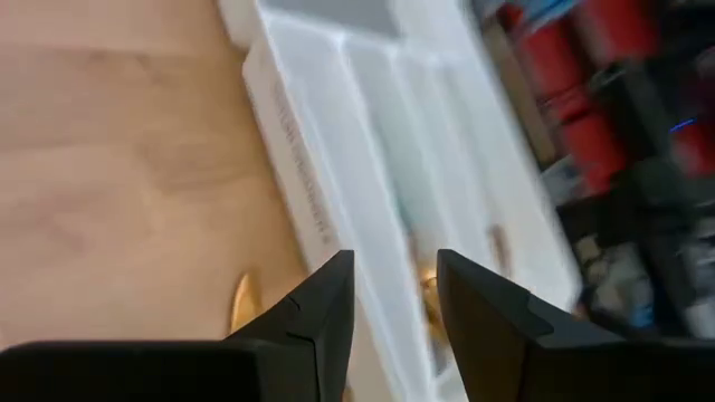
The photo places the surface at (496,181) at a depth of 41 cm.
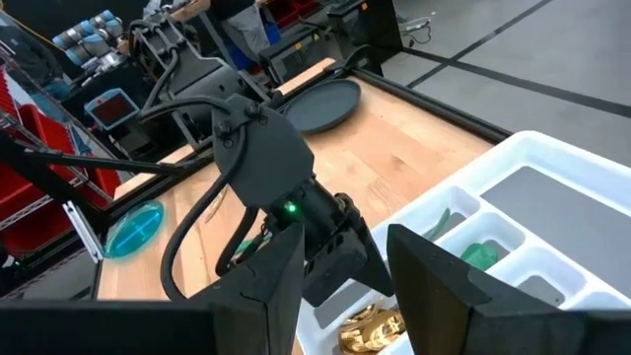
The photo places the surface at (412,199) at a depth of 47 cm.
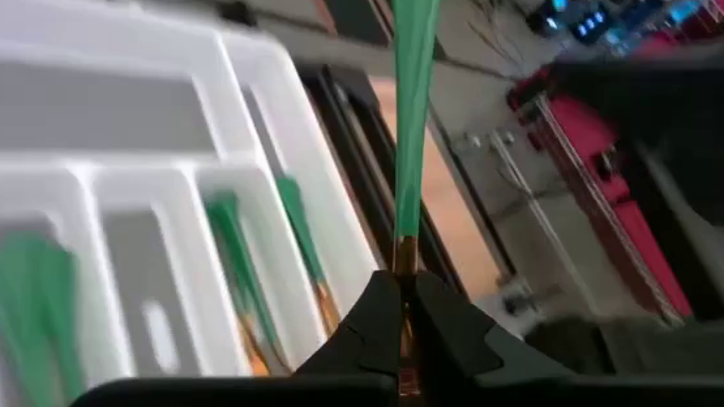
The photo places the surface at (78,102) at a depth of 29 cm.
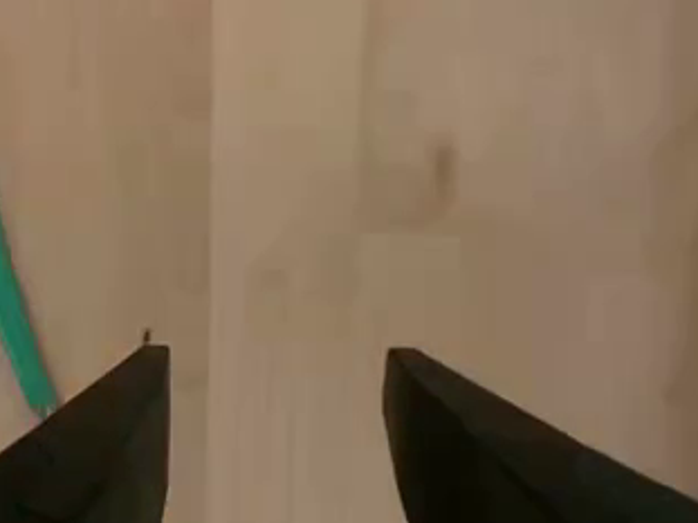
The photo places the surface at (427,142) at a depth of 23 cm.
